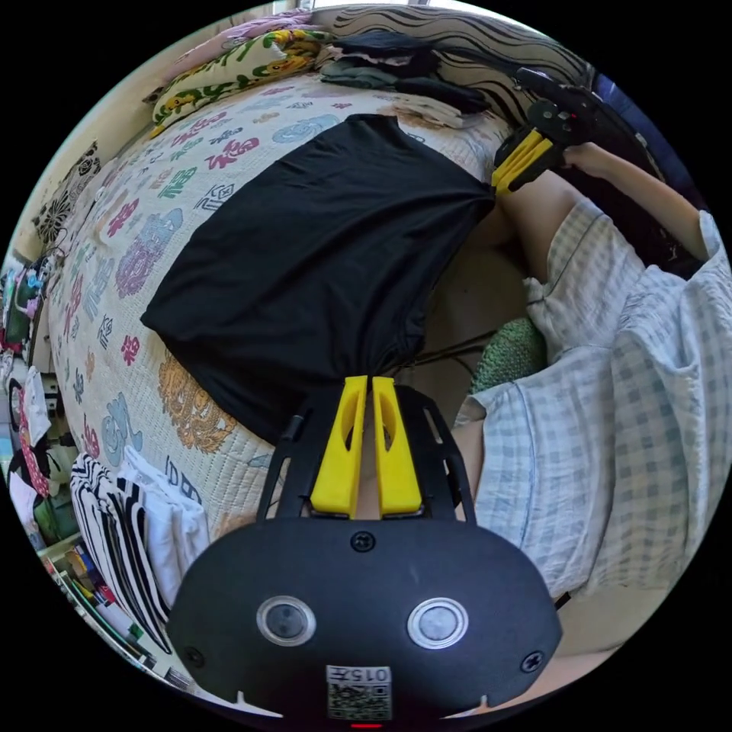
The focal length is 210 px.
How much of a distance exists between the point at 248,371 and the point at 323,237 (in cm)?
23.7

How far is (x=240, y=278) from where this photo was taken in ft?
0.977

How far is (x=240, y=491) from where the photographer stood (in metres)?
0.281

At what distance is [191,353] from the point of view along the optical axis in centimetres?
28.0

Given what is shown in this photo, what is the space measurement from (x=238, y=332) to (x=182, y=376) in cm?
14.6

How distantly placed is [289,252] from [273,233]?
0.198 ft

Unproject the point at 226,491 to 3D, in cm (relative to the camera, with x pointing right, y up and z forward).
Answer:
(-23.1, -18.9, 27.3)

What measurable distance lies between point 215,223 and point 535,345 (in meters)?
0.660

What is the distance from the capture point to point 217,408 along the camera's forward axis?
28.3 cm

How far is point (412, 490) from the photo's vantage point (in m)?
0.065

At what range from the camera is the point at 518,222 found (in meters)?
0.376

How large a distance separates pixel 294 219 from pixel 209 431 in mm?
386

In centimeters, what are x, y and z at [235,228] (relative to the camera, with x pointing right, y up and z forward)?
(-24.6, 26.9, 29.5)

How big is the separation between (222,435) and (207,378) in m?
0.091

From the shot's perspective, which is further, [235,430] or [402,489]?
[235,430]

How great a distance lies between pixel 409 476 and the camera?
0.228 feet

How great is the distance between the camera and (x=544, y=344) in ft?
1.090

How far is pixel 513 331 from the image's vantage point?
0.339 meters

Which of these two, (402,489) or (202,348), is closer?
(402,489)

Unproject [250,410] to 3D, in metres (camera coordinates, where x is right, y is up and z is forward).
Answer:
(-0.175, -0.053, 0.289)

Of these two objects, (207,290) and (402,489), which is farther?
(207,290)
